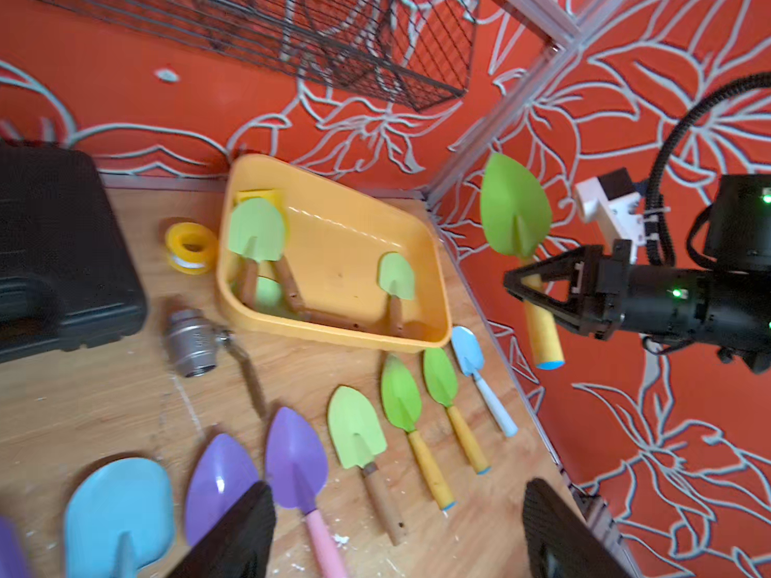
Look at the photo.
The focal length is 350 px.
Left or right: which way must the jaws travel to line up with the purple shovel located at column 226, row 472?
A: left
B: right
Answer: A
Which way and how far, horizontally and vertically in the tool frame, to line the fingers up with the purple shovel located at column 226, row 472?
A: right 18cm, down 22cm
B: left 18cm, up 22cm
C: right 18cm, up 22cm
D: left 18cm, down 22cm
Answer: D
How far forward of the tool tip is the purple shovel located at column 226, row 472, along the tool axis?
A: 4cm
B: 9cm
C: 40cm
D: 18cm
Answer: D
